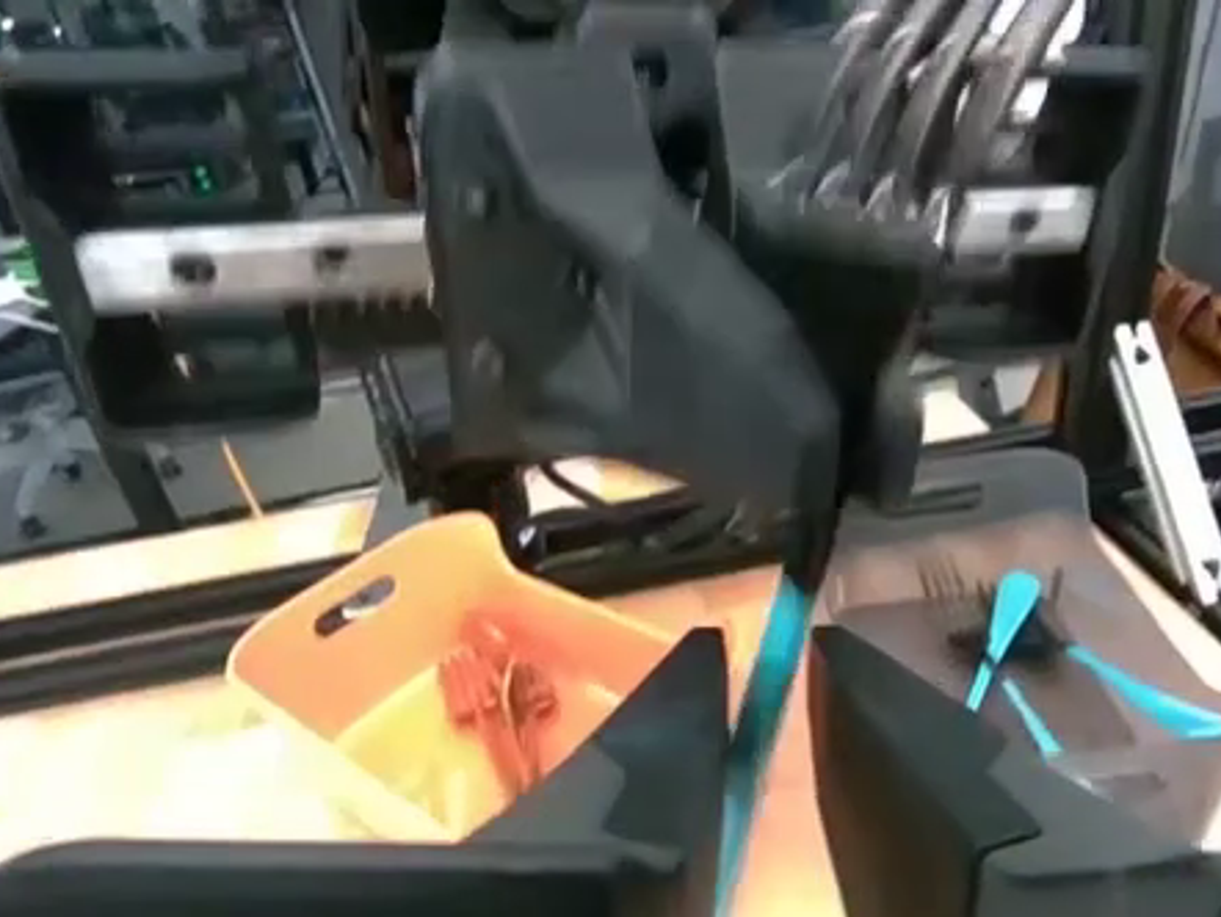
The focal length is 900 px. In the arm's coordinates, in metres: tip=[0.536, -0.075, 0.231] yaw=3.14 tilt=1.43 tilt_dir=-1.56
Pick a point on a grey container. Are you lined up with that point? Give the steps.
Grey container: at (1087, 556)
Spot straight below the gripper: (762, 662)
Gap right in the image ≈ 0.166 m
Gap up in the image ≈ 0.280 m
Image right, in the arm's axes = (cos(yaw), sin(yaw)) = (cos(3.14), sin(3.14)) = (-1.000, 0.002)
Image up, in the arm's axes = (-sin(yaw), cos(yaw)) = (-0.002, -1.000)
Move = gap right × image right + gap up × image up = 0.166 × (-1.000, 0.002) + 0.280 × (-0.002, -1.000) = (-0.167, -0.280) m
Target = tip + move = (0.536, -0.075) + (-0.167, -0.280) = (0.369, -0.355) m
Distance to move = √((-0.167)² + (-0.280)²) = 0.326 m
Lined up (within 0.02 m)? 0.326 ≥ 0.02, so no
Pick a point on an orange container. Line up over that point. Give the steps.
Orange container: at (424, 678)
Spot straight below the gripper: (762, 662)
Gap right in the image ≈ -0.166 m
Gap up in the image ≈ 0.272 m
Image right, in the arm's axes = (cos(yaw), sin(yaw)) = (cos(3.14), sin(3.14)) = (-1.000, 0.002)
Image up, in the arm's axes = (-sin(yaw), cos(yaw)) = (-0.002, -1.000)
Move = gap right × image right + gap up × image up = -0.166 × (-1.000, 0.002) + 0.272 × (-0.002, -1.000) = (0.165, -0.272) m
Target = tip + move = (0.536, -0.075) + (0.165, -0.272) = (0.701, -0.347) m
Distance to move = √(0.165² + (-0.272)²) = 0.318 m
Lined up before moving (within 0.02 m)? 0.318 ≥ 0.02, so no
